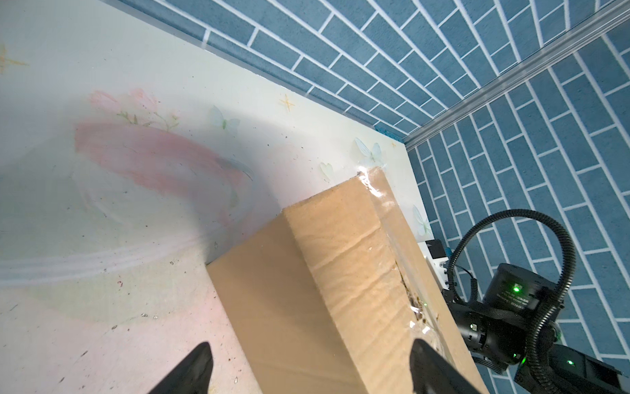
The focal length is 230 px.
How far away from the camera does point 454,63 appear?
0.553 meters

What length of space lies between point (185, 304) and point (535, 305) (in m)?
0.411

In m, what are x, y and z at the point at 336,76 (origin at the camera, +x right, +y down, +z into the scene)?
(0.045, -0.238, 0.515)

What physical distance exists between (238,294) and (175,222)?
0.110 m

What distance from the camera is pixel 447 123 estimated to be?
72.9cm

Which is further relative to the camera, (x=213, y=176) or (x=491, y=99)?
(x=491, y=99)

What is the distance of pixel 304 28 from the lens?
0.410 m

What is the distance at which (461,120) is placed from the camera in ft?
2.330

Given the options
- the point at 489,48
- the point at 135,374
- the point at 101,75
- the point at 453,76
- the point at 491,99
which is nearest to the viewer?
the point at 135,374

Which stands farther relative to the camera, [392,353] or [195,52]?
[195,52]

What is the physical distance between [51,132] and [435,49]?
616 millimetres

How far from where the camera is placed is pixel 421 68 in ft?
1.787

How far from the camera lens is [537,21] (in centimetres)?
50.1

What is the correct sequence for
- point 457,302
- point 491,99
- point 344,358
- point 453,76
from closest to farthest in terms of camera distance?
point 344,358, point 457,302, point 453,76, point 491,99

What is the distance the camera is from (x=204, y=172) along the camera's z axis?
0.955 feet

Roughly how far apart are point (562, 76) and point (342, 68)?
50.9cm

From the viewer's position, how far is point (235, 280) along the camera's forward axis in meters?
0.200

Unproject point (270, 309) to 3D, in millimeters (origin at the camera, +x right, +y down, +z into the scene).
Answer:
(-34, 81, 170)

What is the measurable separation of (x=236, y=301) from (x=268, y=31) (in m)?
0.397

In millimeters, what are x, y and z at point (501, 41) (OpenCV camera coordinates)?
(394, -304, 526)

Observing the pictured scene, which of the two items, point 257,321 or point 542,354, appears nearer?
point 257,321

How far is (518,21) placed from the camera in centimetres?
49.0

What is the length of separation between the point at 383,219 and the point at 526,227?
0.612 metres
